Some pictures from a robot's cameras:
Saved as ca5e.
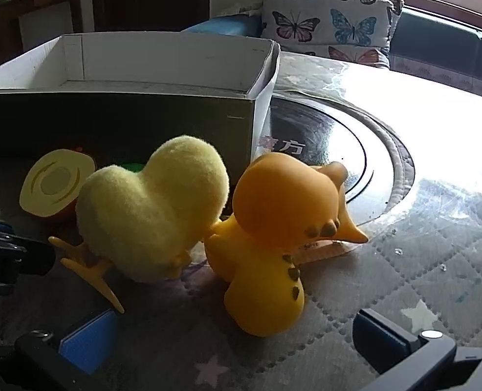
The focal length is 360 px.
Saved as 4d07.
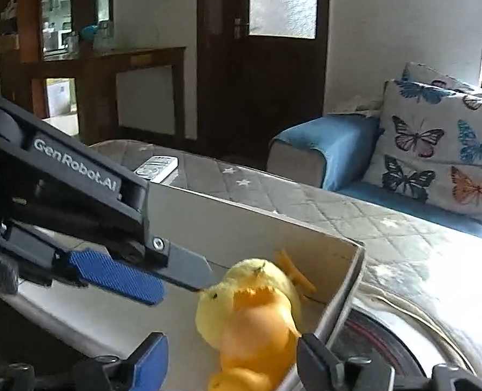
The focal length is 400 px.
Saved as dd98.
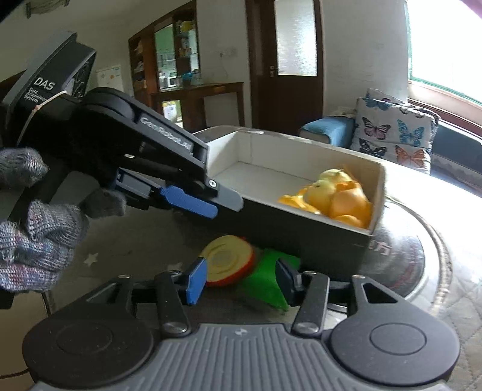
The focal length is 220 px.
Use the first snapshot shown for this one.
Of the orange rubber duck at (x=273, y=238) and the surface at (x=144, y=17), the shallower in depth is the orange rubber duck at (x=273, y=238).
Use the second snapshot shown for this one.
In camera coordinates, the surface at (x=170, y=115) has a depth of 270.7 cm.
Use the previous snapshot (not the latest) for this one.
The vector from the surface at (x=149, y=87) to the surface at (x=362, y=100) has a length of 154.7 cm.
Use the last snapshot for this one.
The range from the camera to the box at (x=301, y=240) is 20.8 cm.
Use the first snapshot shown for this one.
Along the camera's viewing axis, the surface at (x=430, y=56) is 158.1 cm out.
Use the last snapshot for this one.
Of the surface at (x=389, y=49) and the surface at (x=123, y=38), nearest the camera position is the surface at (x=389, y=49).
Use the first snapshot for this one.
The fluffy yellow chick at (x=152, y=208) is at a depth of 17.0 cm.
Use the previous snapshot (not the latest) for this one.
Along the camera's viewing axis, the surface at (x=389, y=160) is 147.9 cm out.
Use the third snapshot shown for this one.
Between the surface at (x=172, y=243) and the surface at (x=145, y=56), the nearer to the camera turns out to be the surface at (x=172, y=243).
